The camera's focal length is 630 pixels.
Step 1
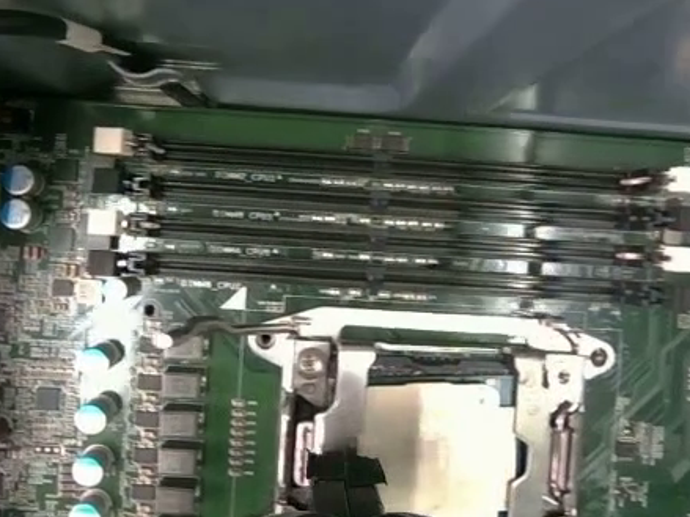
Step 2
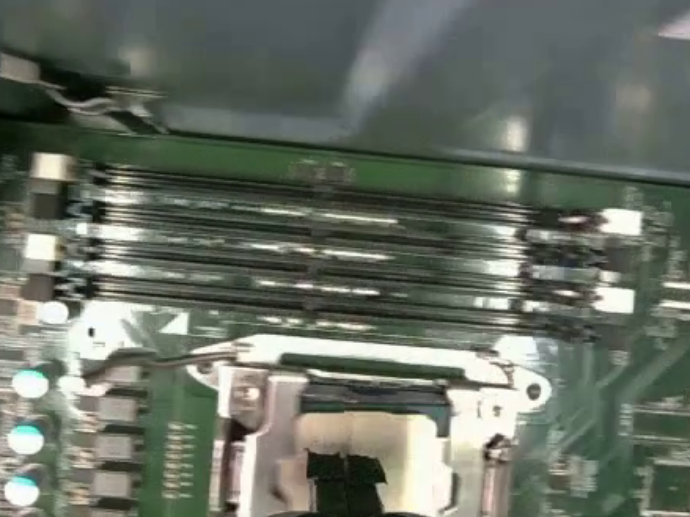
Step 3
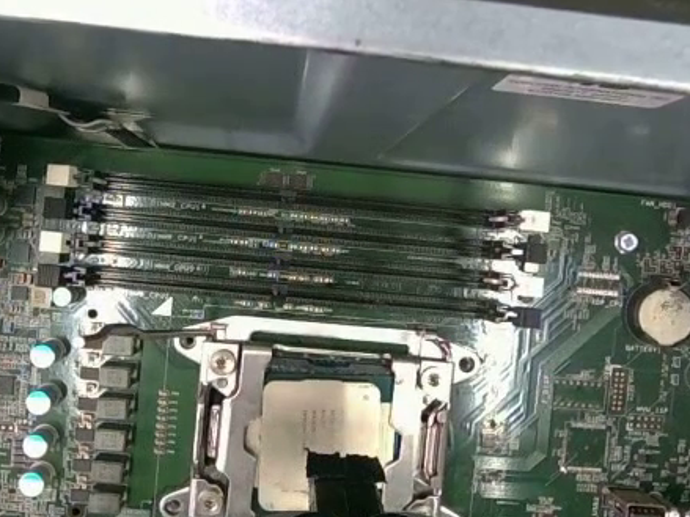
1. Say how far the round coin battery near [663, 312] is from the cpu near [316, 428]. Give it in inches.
4.9 in
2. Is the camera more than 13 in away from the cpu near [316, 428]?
No
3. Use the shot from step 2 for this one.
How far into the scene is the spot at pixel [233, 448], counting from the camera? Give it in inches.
6.7 in
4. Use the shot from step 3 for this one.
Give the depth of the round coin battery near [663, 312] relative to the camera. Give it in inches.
8.6 in
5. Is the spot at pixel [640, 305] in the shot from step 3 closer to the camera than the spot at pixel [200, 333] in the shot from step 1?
No
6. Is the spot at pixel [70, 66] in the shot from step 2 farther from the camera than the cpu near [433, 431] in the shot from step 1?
No
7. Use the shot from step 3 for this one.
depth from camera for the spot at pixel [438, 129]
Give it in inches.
5.9 in
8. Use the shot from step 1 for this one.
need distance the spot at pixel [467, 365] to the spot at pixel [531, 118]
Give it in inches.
2.8 in
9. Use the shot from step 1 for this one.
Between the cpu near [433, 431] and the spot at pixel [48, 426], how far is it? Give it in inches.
4.2 in
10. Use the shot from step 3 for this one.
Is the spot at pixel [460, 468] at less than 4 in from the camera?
No
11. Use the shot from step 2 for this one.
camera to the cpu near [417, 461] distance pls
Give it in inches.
6.9 in
